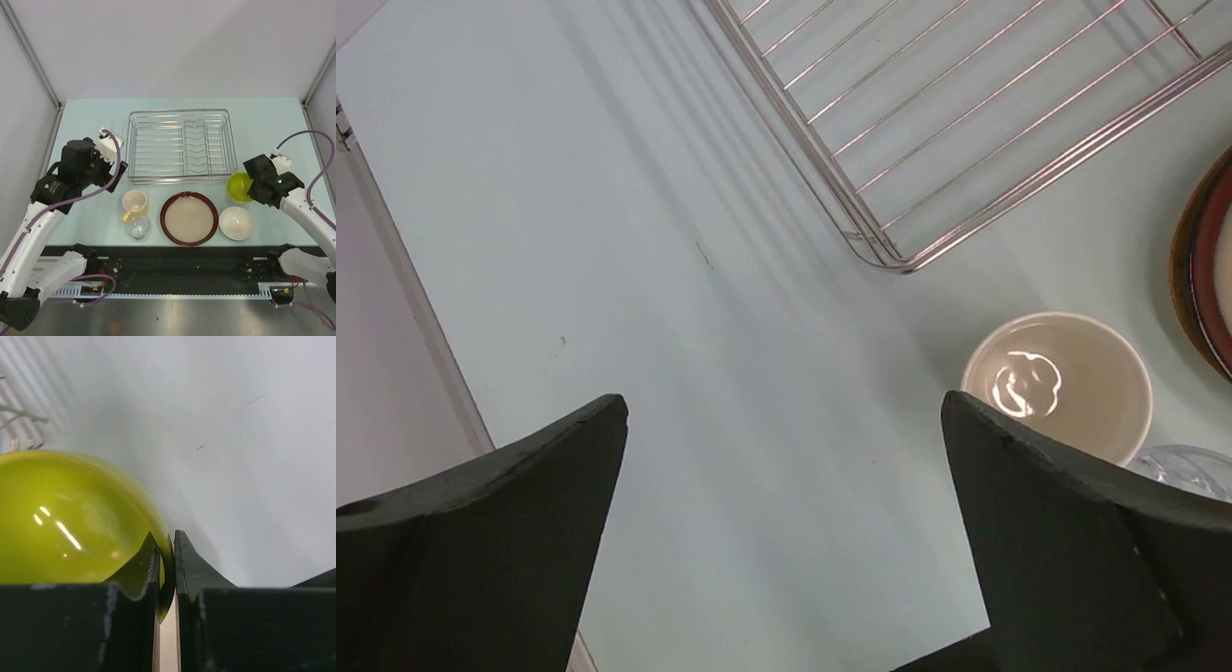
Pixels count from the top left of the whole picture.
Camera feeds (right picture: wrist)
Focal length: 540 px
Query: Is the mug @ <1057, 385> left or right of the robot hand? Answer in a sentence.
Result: With respect to the fingers, the mug @ <1057, 385> is located on the right.
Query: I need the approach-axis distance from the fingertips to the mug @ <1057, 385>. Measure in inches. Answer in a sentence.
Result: The fingertips would draw even with the mug @ <1057, 385> after a forward move of 3.9 inches.
